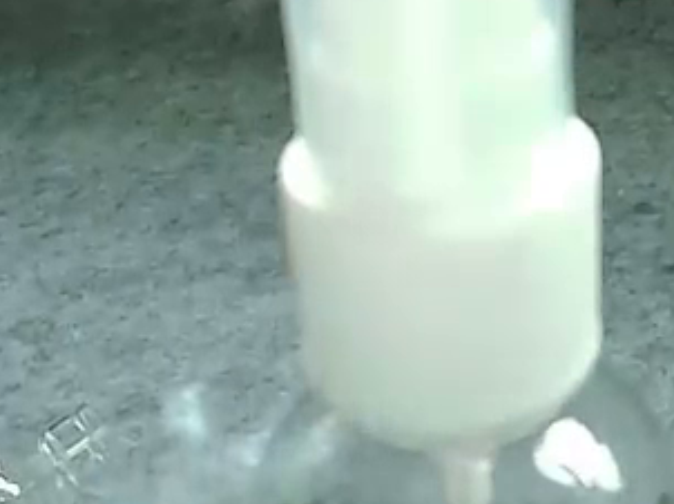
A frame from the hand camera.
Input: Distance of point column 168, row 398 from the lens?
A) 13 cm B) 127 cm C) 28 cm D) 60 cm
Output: C)
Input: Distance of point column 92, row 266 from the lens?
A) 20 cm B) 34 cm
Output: B)
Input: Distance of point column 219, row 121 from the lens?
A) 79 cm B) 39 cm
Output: B)
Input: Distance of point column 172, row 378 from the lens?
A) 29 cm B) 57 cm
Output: A)
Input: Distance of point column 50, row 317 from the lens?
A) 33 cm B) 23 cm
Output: A)
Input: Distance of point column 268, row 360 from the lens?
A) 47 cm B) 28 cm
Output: B)
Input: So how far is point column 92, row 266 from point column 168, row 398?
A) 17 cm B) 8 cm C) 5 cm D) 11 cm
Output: B)
